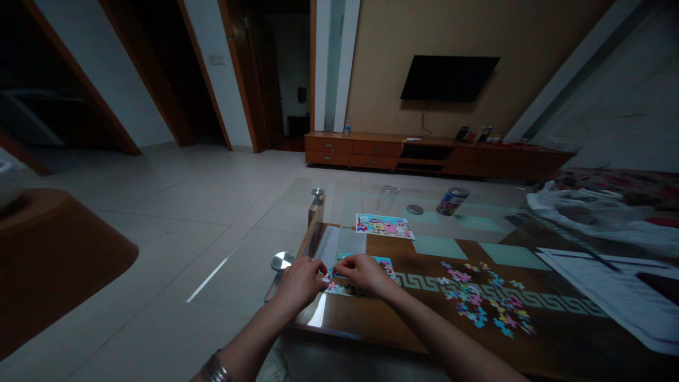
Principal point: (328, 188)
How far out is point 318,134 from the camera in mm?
1875

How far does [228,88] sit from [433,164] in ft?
7.843

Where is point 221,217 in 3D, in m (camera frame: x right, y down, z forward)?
(-0.680, 0.242, 1.056)

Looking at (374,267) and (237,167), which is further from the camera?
(237,167)

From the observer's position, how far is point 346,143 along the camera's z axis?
1595 millimetres

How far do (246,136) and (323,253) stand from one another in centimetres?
217.2

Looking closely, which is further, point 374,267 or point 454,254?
point 454,254

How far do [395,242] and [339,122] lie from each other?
162.1cm

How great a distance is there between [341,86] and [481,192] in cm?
200.1

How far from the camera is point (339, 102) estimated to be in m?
1.692

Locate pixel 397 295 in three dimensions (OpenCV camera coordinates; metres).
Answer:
(0.100, 0.203, 0.237)

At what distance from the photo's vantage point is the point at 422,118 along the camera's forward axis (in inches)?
67.46

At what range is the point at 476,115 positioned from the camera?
164.1cm

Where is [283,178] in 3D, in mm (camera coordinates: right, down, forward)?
(-439, -131, 1627)

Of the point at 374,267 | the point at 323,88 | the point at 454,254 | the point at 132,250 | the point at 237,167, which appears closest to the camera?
the point at 374,267

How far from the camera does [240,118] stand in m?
1.973

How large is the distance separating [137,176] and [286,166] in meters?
1.373

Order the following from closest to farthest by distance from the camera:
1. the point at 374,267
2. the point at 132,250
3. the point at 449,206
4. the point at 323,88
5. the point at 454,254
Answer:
the point at 374,267
the point at 454,254
the point at 449,206
the point at 132,250
the point at 323,88

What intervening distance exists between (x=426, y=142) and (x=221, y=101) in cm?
231.9

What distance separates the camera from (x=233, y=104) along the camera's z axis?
187.3 cm

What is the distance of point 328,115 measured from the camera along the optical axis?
1.766 m

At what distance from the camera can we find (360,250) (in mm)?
748
